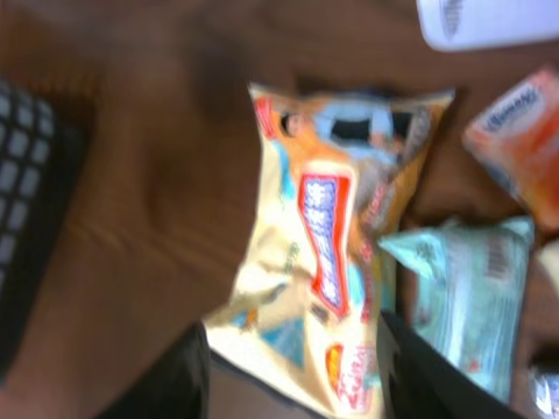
From the camera's viewpoint, the farther of point x=239, y=180 and point x=101, y=307 is point x=101, y=307.
The estimated depth of point x=149, y=384 from the camera is 6.2 cm.
Seen from the camera, point x=485, y=151 lies at a depth of 21.0 cm.
The distance of point x=485, y=151 from point x=400, y=25 is about 12.9 cm.
Of the two, point x=400, y=25 and point x=228, y=104, the farther is point x=228, y=104.
From the lens, point x=11, y=236 is about 38.2 cm away.
